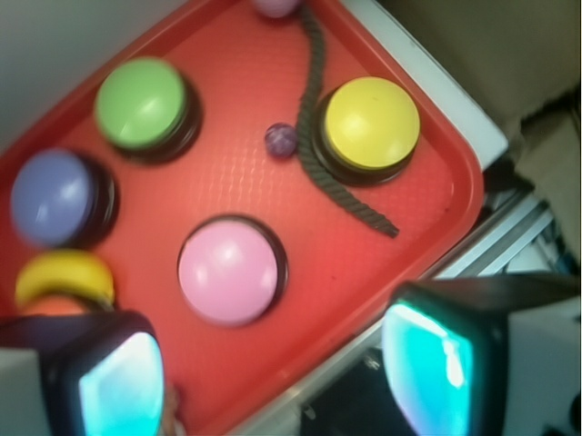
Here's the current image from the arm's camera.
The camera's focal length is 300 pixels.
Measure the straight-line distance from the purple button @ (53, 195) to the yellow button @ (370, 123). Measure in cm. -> 24.6 centimeters
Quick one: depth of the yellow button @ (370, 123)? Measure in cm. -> 21.4 centimeters
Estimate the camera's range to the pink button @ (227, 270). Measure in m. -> 0.215 meters
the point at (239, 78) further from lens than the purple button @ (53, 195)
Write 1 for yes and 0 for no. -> 1
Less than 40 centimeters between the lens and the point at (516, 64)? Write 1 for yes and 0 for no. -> 1
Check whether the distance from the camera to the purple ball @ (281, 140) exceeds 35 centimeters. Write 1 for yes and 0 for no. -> 0
